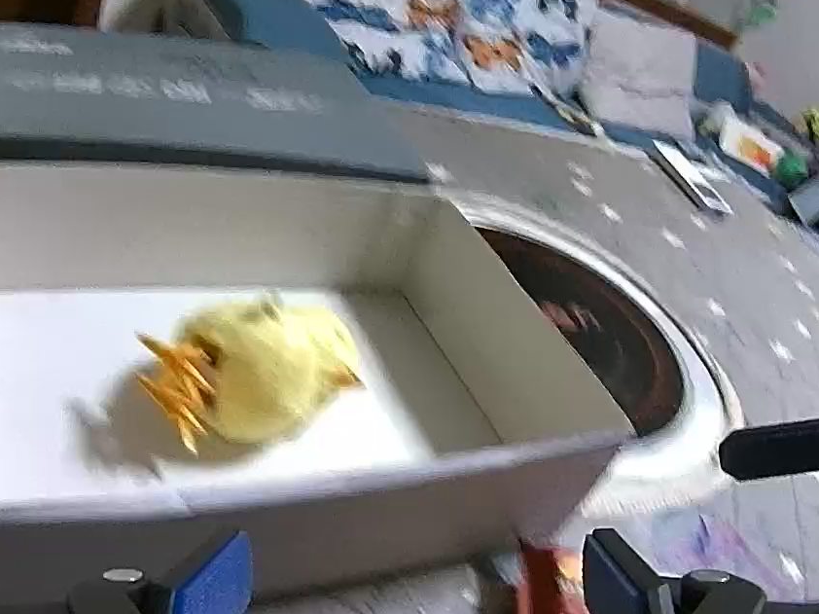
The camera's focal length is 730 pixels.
From the image, the width of the pale yellow plush chick at [243, 371] is estimated at 5.5 cm.
The range from the camera to the pale yellow plush chick at [243, 371] is 27.0 cm.
In the real scene, the white box at [11, 454] and the pale yellow plush chick at [243, 371] are separated by 9.8 cm, point to point.
Along the camera's viewing axis, the white box at [11, 454] is 24.5 cm out.
